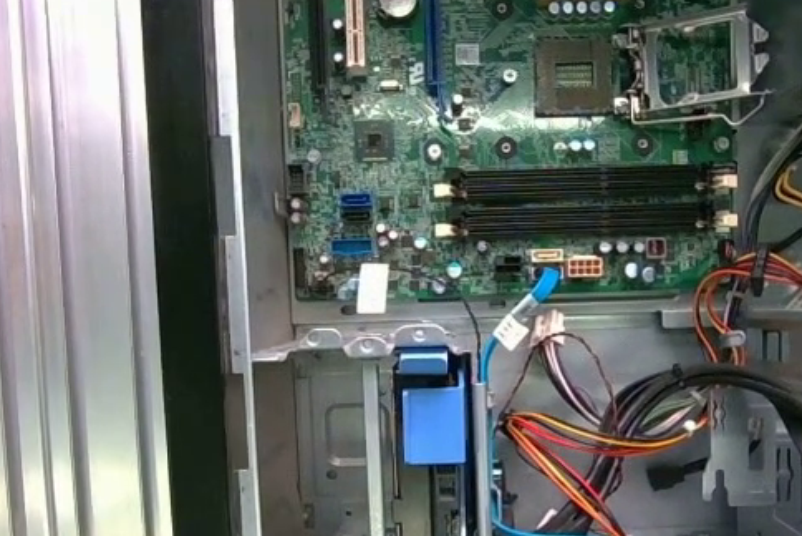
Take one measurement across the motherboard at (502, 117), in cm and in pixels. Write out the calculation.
True span ≈ 23.5 cm
Opposite edges: (284, 117), (728, 117)
Apparent span = 728 - 284 = 444 px
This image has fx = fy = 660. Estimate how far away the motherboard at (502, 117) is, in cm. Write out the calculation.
Distance = focal length · true span / apparent span = 660 · 23.5 / 444 = 34.9 cm
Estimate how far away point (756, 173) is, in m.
0.367
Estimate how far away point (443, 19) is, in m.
0.353
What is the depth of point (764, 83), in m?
0.335
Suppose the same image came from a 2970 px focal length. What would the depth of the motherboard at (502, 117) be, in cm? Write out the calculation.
Distance = focal length · true span / apparent span = 2970 · 23.5 / 444 = 157.2 cm
